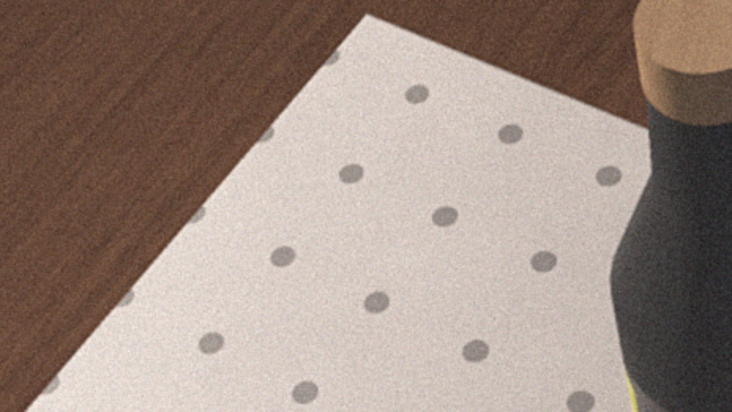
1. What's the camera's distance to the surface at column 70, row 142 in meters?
About 2.03 meters from the camera.
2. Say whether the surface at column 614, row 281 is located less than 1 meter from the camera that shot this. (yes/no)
yes
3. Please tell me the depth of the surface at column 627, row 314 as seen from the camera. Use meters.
About 0.53 meters.
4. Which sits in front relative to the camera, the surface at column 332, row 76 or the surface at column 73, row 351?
Closer: the surface at column 332, row 76
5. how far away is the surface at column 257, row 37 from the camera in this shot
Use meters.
It's 2.07 meters away.
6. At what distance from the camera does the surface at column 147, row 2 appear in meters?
Somewhere near 2.12 meters.
